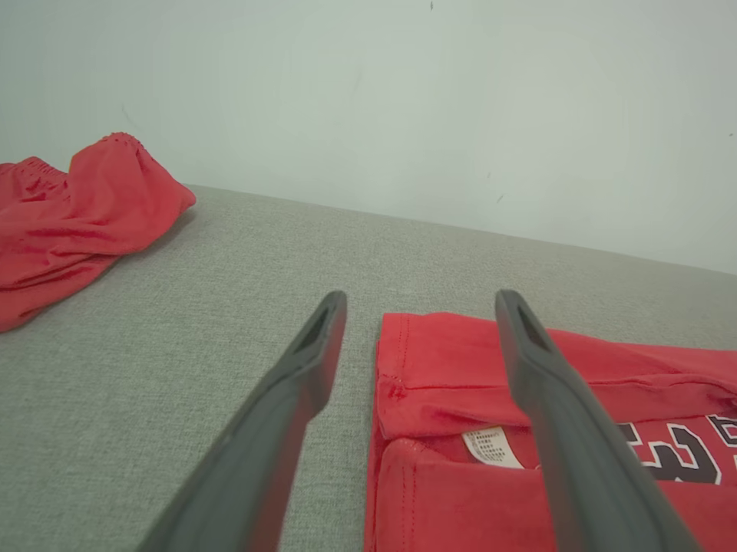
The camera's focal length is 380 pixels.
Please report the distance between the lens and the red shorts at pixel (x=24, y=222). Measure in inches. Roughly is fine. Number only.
10
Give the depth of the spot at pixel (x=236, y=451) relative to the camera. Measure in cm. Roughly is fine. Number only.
6
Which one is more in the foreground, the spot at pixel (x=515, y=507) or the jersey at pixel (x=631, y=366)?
spot at pixel (x=515, y=507)
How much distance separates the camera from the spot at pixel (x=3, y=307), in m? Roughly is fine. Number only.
0.23
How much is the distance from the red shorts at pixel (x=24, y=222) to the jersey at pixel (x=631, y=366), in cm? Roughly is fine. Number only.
42
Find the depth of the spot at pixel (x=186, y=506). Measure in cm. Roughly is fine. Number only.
6
